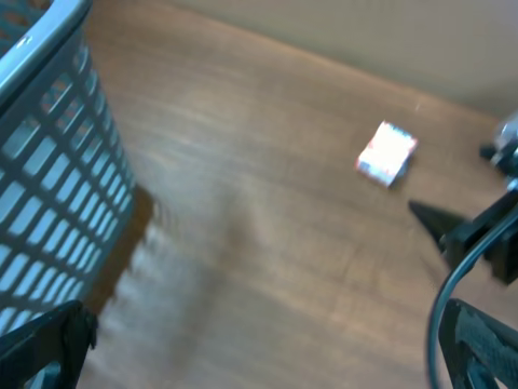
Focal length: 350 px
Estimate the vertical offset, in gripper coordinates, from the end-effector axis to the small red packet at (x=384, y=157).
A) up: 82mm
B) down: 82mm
B) down: 82mm

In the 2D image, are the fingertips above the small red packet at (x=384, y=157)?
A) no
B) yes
A) no

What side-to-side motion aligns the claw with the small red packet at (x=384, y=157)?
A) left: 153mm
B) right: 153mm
B) right: 153mm

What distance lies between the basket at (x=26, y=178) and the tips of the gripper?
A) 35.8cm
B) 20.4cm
B) 20.4cm

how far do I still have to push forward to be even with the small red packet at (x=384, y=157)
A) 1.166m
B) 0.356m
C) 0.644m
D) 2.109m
B) 0.356m

